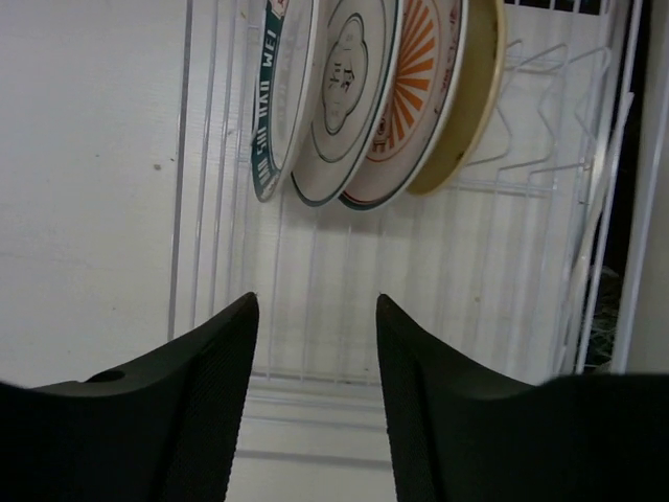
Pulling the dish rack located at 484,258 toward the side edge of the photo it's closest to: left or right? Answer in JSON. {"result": "right"}
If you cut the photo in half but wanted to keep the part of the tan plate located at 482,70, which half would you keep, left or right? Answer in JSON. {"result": "right"}
